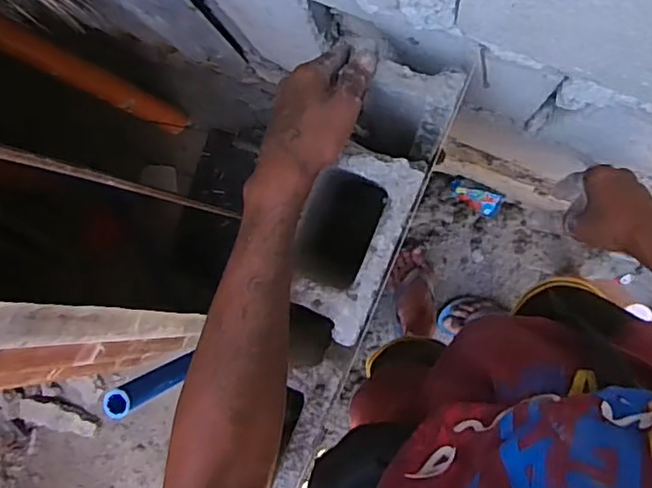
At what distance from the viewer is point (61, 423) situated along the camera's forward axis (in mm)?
1471

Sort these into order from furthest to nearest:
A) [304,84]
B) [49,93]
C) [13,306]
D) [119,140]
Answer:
1. [119,140]
2. [49,93]
3. [13,306]
4. [304,84]

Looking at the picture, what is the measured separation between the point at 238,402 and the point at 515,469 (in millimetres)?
169

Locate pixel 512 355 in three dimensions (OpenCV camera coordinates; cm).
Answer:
(16.1, 9.6, 52.0)

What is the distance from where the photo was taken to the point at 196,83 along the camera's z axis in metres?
1.302

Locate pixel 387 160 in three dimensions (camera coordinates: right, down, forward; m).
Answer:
(0.047, -0.064, 0.458)

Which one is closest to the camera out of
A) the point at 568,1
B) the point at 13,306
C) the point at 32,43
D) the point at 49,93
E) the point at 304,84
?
the point at 568,1

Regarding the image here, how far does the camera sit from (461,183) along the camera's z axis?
1258mm

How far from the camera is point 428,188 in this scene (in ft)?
4.252

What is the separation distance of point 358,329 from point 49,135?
1.098 meters

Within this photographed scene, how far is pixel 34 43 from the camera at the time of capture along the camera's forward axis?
985 mm

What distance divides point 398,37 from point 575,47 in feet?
0.515

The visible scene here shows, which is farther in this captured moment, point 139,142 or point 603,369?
point 139,142

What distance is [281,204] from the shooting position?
0.403 m

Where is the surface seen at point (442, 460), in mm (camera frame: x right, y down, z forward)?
(76, 141, 394)

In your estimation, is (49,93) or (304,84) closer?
(304,84)

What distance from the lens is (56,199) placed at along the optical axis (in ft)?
3.905

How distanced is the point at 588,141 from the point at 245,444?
0.428 m

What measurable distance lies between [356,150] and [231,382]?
7.68 inches

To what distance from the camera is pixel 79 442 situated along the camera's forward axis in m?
1.478

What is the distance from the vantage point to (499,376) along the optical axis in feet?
1.625

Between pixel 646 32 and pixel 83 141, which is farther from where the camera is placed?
pixel 83 141

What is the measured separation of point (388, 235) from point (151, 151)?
1.144 m
